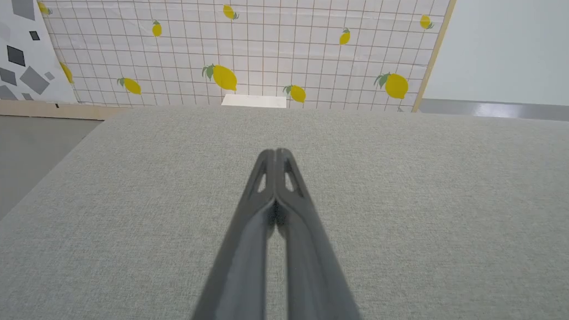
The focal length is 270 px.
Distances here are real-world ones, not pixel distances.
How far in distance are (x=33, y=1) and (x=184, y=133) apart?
2.837ft

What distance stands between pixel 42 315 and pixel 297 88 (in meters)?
0.872

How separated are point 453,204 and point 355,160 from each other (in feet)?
0.349

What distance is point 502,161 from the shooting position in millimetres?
351

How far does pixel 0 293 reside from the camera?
195 mm

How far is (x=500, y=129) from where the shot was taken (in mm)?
419

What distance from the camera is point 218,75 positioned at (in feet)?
2.974

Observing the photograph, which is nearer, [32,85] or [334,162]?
[334,162]

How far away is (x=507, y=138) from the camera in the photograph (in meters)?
0.397

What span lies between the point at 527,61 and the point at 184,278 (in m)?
1.451

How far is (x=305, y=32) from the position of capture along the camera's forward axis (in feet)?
2.700

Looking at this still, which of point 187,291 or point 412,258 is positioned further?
point 412,258

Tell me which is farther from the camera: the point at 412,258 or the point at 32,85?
the point at 32,85

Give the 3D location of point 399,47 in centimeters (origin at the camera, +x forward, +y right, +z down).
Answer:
(85.6, 36.4, -35.9)

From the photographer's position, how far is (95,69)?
0.882 m

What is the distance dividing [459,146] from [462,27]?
0.891m

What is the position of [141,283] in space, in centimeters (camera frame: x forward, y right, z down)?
(20.8, -11.2, 9.6)

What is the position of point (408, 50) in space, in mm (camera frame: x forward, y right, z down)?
(861, 393, -351)

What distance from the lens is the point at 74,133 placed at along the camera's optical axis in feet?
3.171

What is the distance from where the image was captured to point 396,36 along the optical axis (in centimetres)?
83.4

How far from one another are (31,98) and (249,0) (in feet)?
3.088

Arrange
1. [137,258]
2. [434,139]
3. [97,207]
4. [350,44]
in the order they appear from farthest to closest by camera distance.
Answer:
[350,44] → [434,139] → [97,207] → [137,258]

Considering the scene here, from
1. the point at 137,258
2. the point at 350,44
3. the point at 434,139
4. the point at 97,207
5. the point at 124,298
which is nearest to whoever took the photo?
the point at 124,298
